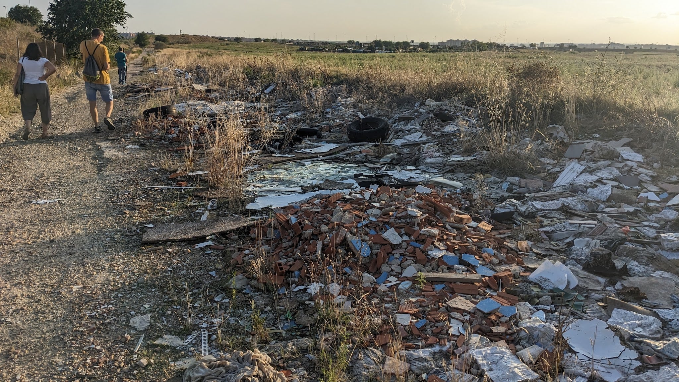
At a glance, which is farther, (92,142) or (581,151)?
(92,142)

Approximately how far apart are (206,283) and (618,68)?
918 centimetres

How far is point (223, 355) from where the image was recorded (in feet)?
8.95

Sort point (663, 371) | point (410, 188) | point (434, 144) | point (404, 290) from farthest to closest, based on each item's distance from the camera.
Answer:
point (434, 144)
point (410, 188)
point (404, 290)
point (663, 371)

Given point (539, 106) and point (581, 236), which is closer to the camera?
point (581, 236)

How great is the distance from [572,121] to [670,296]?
4969 mm

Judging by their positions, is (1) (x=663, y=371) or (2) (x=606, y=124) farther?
(2) (x=606, y=124)

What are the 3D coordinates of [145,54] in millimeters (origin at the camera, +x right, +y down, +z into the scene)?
(-21407, -15034, 46562)

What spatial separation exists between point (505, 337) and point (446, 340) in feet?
1.39

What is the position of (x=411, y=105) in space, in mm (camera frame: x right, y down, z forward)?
(1886, -2241, 11023)

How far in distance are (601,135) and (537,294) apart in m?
5.14

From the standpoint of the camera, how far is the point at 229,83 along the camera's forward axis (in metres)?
16.6

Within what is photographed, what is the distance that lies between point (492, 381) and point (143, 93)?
15.6m

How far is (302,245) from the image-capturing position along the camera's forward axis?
13.4ft

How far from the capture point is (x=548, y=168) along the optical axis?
6.47 metres

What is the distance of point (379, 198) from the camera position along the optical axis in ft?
15.5

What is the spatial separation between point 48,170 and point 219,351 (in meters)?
5.27

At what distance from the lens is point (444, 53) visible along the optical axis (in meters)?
33.4

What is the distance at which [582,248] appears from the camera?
4.18 meters

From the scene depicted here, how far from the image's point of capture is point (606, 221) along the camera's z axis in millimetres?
4688

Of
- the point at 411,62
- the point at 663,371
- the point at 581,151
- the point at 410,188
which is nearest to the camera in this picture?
the point at 663,371

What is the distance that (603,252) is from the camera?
386 centimetres

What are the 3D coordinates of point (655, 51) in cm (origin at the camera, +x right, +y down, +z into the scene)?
(4369, -1922, 5825)
